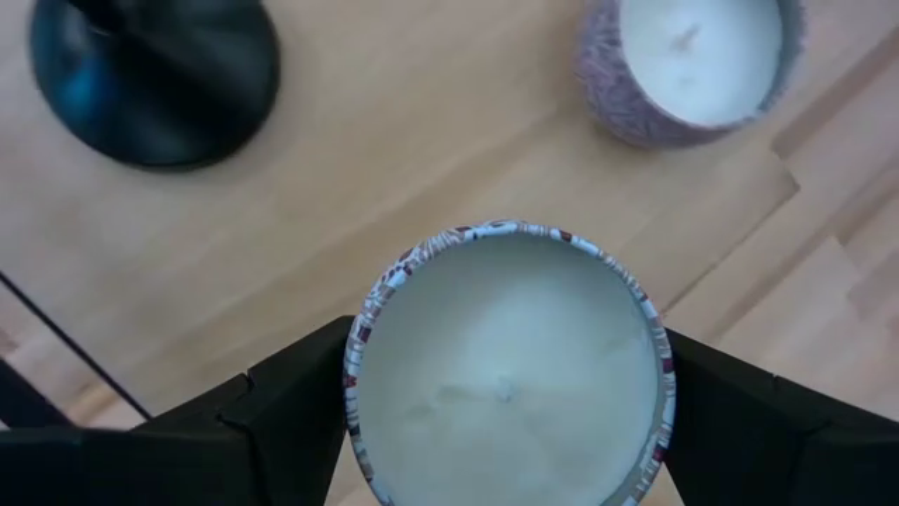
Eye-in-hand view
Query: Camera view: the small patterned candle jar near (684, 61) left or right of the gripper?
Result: right
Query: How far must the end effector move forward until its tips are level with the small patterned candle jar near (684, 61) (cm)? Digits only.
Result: 5.3
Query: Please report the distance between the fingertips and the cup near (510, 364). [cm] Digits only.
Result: 2.1
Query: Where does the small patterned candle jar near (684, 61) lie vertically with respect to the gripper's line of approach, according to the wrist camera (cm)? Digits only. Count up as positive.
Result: 6.5
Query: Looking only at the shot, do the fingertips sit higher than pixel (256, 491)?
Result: yes
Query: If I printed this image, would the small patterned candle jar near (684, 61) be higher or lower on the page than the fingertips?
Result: higher
